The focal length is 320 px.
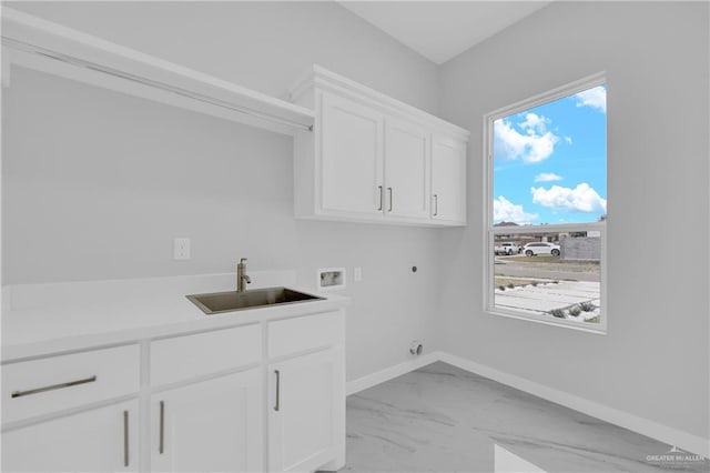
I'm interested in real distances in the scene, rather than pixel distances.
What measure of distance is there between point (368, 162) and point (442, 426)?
1834mm

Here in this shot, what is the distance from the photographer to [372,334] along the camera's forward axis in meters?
2.70

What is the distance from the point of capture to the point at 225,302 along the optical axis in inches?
70.8

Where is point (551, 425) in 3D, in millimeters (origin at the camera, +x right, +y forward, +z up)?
(1311, 2133, -1259)

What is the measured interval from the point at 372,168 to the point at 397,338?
5.15 feet

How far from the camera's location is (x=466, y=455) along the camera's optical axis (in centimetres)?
183

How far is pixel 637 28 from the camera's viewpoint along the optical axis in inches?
82.3

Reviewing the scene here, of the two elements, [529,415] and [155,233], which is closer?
[155,233]

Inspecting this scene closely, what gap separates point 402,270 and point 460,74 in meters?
2.01

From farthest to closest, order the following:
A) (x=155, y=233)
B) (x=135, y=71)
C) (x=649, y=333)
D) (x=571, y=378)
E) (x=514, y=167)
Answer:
(x=514, y=167)
(x=571, y=378)
(x=649, y=333)
(x=155, y=233)
(x=135, y=71)

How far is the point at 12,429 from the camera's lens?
3.06ft

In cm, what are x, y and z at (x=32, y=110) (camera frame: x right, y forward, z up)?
(-143, 143, 56)

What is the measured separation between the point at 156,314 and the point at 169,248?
564mm

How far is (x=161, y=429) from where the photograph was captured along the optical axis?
3.84 feet

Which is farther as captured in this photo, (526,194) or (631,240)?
(526,194)

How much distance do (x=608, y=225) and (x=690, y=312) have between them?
0.65 m

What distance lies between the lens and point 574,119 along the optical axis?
2.47 m

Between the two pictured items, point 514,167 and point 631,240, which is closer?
point 631,240

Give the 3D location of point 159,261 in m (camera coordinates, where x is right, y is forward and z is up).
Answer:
(-1.05, 1.71, -0.13)

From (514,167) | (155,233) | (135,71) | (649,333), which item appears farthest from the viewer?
(514,167)

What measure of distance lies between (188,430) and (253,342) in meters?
0.38

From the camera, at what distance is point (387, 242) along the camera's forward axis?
282cm

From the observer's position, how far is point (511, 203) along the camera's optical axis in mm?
2852
